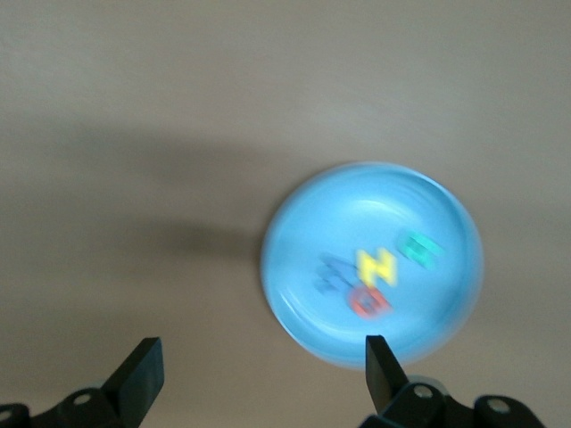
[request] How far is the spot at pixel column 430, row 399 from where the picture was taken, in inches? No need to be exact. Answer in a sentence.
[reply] From the viewpoint of this photo, the spot at pixel column 430, row 399 is 4 in away.
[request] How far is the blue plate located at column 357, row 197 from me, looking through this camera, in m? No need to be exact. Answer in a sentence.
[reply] The camera is separated from the blue plate located at column 357, row 197 by 0.32 m.
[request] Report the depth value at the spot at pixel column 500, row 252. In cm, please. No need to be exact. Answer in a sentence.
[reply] From the lens, the spot at pixel column 500, row 252 is about 34 cm away.
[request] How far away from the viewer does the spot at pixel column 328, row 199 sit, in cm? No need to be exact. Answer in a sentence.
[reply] The distance between the lens and the spot at pixel column 328, row 199 is 32 cm.
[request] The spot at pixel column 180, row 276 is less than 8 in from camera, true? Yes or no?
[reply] No.
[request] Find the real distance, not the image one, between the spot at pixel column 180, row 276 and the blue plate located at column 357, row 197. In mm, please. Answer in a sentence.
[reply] The straight-line distance between the spot at pixel column 180, row 276 and the blue plate located at column 357, row 197 is 190 mm.
